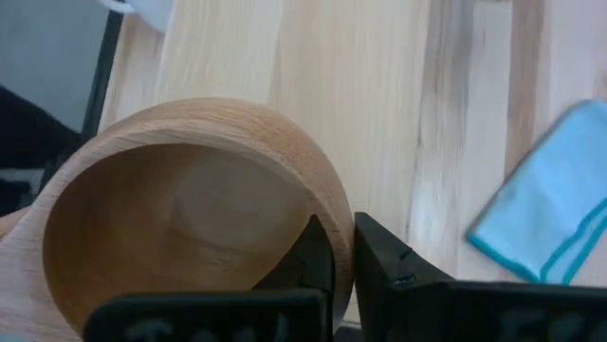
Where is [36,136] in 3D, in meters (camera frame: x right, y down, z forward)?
(-0.350, -0.049, 0.398)

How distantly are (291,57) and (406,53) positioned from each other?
0.266ft

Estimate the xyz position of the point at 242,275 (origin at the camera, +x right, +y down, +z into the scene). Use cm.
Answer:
(-2.7, 4.4, 13.2)

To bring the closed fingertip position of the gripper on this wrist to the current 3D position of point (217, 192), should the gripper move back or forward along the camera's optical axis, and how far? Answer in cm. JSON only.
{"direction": "forward", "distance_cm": 1.9}

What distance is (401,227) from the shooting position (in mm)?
199

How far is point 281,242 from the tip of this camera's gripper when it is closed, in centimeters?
3.2

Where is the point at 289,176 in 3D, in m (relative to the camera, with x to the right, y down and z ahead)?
(-0.004, 0.001, 0.081)

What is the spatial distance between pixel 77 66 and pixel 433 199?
0.484 m

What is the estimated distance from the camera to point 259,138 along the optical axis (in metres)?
0.082

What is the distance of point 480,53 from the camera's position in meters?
0.359

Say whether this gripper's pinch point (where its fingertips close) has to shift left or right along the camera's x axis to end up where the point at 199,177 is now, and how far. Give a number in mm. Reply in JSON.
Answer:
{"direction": "left", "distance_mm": 54}

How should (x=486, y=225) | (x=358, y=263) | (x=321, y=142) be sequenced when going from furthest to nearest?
(x=486, y=225), (x=321, y=142), (x=358, y=263)

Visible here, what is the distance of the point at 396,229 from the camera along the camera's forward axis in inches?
7.84

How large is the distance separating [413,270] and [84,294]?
10.6 cm

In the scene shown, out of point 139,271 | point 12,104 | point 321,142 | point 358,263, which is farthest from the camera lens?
point 12,104

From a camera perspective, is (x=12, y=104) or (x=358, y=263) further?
(x=12, y=104)

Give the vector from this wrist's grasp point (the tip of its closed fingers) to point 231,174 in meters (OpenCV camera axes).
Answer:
(-0.040, -0.018, 0.016)

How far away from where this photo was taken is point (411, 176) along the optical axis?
20.3 centimetres

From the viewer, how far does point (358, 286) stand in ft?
0.285

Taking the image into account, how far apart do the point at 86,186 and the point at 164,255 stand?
4.5cm

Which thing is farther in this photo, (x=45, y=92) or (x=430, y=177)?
(x=45, y=92)

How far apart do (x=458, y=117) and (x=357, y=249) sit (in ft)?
1.056

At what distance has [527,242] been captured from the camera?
312 mm

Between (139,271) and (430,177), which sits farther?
(430,177)

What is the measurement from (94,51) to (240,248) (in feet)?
1.382

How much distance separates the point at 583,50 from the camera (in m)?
0.348

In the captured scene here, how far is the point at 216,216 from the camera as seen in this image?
0.431ft
